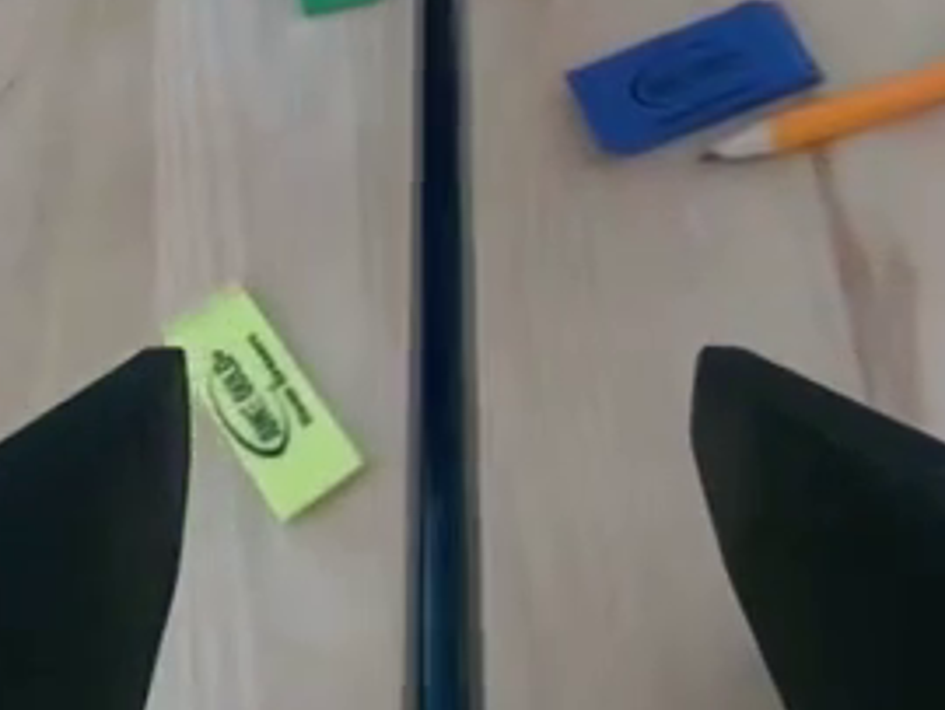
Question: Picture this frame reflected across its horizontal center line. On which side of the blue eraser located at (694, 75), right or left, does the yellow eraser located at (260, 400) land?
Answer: left

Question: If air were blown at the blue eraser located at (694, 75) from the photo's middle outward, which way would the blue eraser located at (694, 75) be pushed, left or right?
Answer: right

